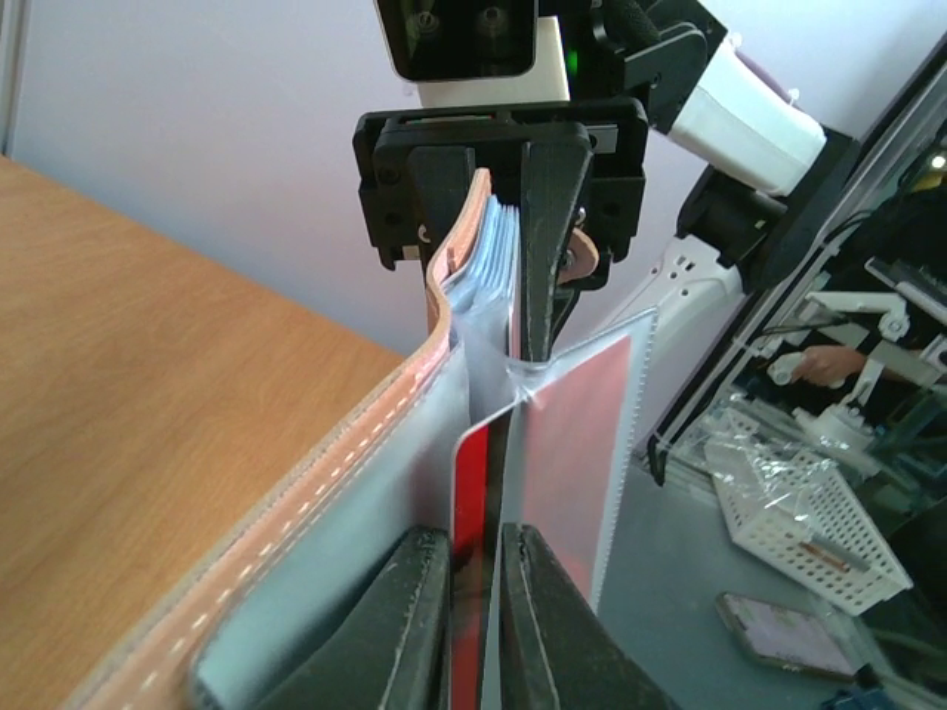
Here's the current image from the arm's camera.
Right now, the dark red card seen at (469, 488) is 1.3 cm from the gripper tips.
